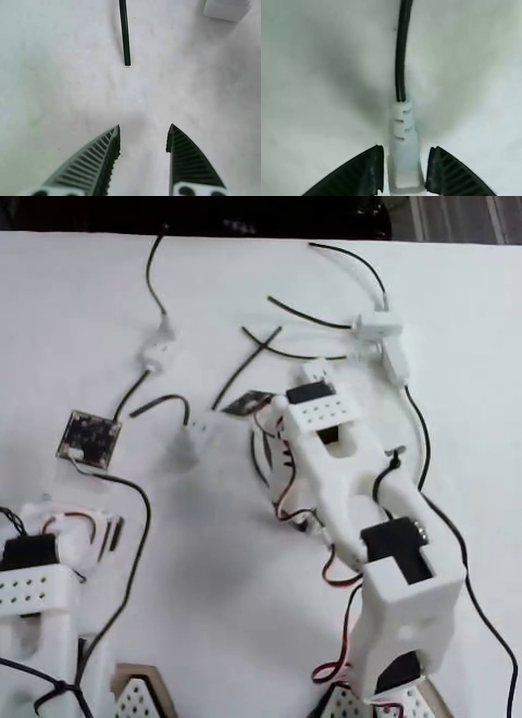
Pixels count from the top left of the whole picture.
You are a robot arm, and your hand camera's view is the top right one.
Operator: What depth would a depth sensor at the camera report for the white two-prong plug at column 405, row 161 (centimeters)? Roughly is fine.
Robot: 12cm
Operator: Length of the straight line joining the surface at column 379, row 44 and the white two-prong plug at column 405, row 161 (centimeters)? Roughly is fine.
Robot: 5cm
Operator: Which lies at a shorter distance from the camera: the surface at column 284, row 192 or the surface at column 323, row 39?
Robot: The surface at column 323, row 39
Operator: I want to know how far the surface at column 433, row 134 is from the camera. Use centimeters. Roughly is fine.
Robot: 12cm
